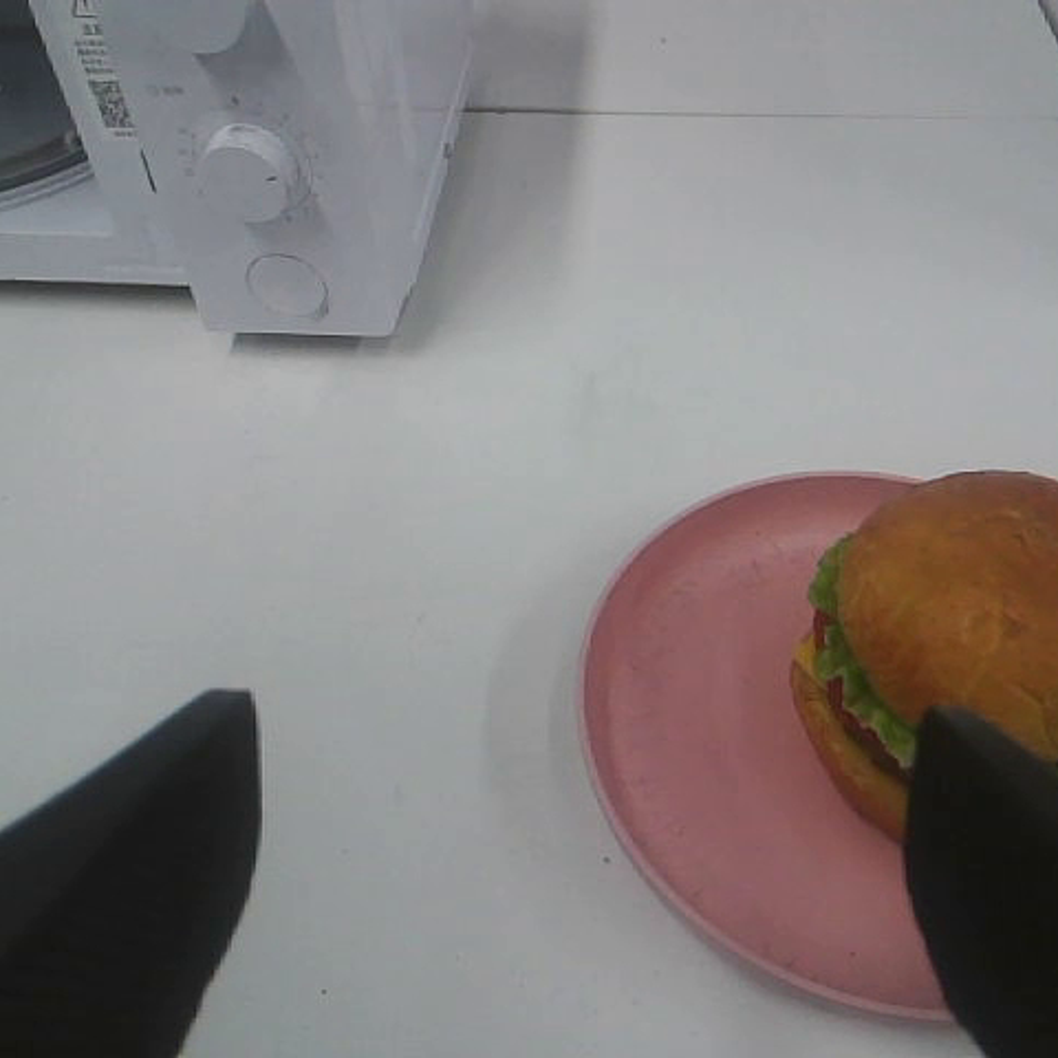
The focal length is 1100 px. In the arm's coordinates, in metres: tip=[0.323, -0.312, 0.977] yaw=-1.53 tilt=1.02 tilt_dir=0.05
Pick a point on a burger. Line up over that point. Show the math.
Burger: pixel (1006, 607)
Going straight down, the gripper lands: below the image
Offset right in the image ~ 0.107 m
Offset up in the image ~ 0.114 m
Image right, in the arm's axes = (cos(yaw), sin(yaw)) = (cos(-1.53), sin(-1.53)) = (0.041, -0.999)
Image up, in the arm's axes = (-sin(yaw), cos(yaw)) = (0.999, 0.041)
Move = offset right * image right + offset up * image up = 0.107 * (0.041, -0.999) + 0.114 * (0.999, 0.041) = (0.118, -0.102) m
Target = tip + move = (0.323, -0.312) + (0.118, -0.102) = (0.441, -0.414) m
Length of the move = sqrt(0.118**2 + (-0.102)**2) = 0.156 m
Lined up before moving (within 0.02 m)? 0.156 >= 0.02, so no
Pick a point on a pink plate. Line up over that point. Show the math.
Pink plate: pixel (708, 730)
Going straight down, the gripper lands: below the image
Offset right in the image ~ 0.036 m
Offset up in the image ~ 0.123 m
Image right, in the arm's axes = (cos(yaw), sin(yaw)) = (cos(-1.53), sin(-1.53)) = (0.041, -0.999)
Image up, in the arm's axes = (-sin(yaw), cos(yaw)) = (0.999, 0.041)
Move = offset right * image right + offset up * image up = 0.036 * (0.041, -0.999) + 0.123 * (0.999, 0.041) = (0.124, -0.031) m
Target = tip + move = (0.323, -0.312) + (0.124, -0.031) = (0.447, -0.343) m
Length of the move = sqrt(0.124**2 + (-0.031)**2) = 0.128 m
Lined up before moving (within 0.02 m)? 0.128 >= 0.02, so no
